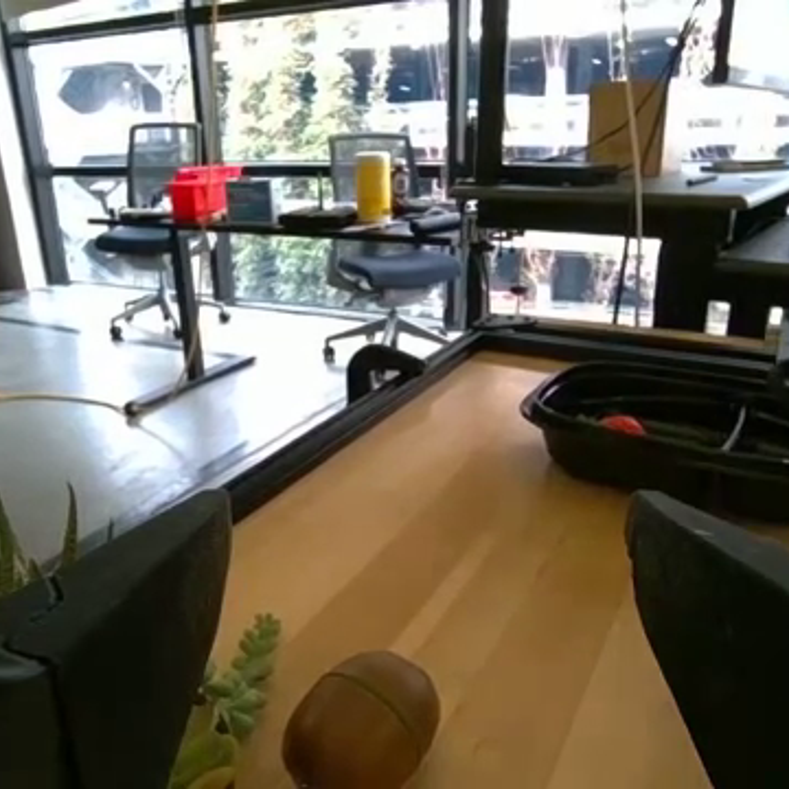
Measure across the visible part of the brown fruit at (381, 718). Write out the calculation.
Physical span ~ 5.8 cm
Opposite edges: (290, 718), (439, 718)
Span in the image = 439 - 290 = 149 px
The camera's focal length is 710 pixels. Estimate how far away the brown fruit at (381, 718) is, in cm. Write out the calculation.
Distance from the camera = focal length * physical span / span in the image = 710 * 5.8 / 149 = 27.6 cm
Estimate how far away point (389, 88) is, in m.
3.152
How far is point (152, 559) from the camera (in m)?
0.080
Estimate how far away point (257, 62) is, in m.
3.369
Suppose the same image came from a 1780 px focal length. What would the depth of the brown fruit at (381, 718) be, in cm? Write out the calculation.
Distance from the camera = focal length * physical span / span in the image = 1780 * 5.8 / 149 = 69.3 cm
